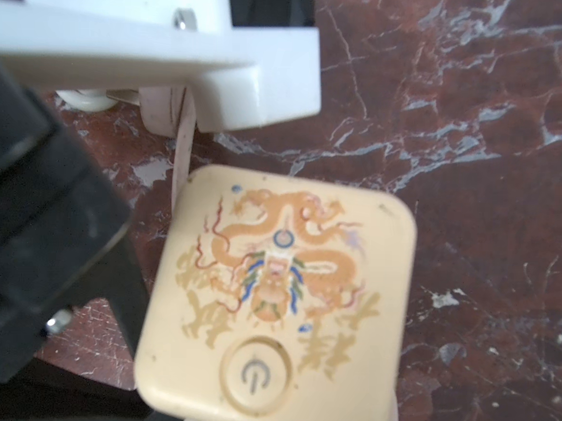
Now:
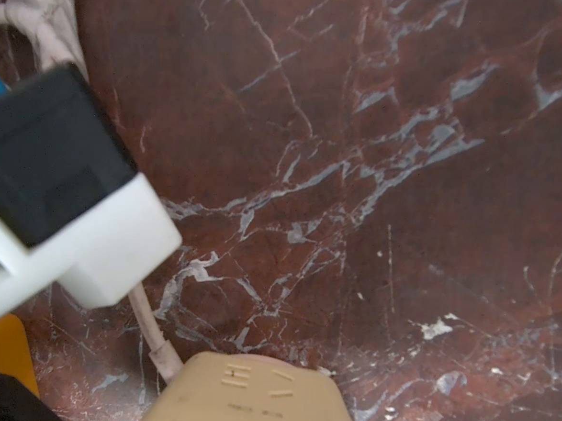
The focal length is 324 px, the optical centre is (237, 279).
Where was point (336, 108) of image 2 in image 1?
[388, 103]
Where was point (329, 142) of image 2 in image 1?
[378, 126]
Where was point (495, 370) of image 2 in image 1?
[492, 349]
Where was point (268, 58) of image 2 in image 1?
[342, 55]
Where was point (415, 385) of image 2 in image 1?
[419, 349]
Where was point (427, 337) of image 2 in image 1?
[436, 305]
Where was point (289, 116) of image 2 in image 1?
[350, 99]
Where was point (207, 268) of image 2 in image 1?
hidden
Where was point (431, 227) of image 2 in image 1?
[451, 212]
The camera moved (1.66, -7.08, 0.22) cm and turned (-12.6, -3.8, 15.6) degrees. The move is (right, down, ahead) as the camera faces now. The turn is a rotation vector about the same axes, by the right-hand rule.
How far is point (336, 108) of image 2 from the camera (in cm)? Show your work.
Match in image 1: (388, 103)
Lens distortion: small, but non-square pixels can throw off triangulation
Depth by eye ≈ 13.6 cm
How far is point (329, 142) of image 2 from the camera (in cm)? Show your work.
Match in image 1: (378, 126)
Lens distortion: small, but non-square pixels can throw off triangulation
Depth by eye ≈ 13.8 cm
